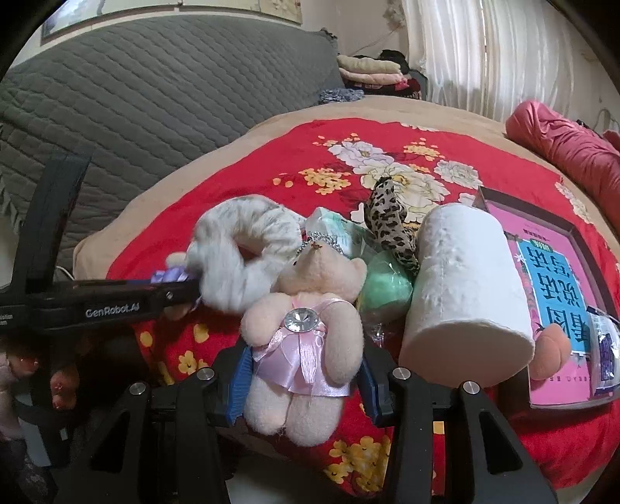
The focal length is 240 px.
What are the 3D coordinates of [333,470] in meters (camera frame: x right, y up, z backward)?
(0.021, -0.156, -0.131)

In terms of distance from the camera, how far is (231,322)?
19.6 cm

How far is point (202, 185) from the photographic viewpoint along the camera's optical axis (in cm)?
39.3

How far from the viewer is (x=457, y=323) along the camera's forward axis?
9.9 cm

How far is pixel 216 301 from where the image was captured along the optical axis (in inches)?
6.63

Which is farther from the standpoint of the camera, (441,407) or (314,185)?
(314,185)

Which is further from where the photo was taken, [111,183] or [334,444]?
[111,183]

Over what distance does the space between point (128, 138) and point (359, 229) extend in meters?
0.59

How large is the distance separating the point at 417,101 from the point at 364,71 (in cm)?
51.5

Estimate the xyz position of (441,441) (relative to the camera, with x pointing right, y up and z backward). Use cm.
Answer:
(9.4, -12.1, -11.2)

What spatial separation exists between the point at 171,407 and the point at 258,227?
14.5cm

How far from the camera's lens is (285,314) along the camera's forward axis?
0.11 m

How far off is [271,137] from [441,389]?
70.4 centimetres

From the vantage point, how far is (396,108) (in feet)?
3.00

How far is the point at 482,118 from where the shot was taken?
39.00 inches

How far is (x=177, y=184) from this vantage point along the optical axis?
450mm

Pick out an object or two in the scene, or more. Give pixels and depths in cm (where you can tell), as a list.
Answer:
- fluffy white scrunchie (240, 252)
- pink dress (306, 329): 9.8 cm
- paper roll (465, 287): 11.0 cm
- pink book (554, 310)
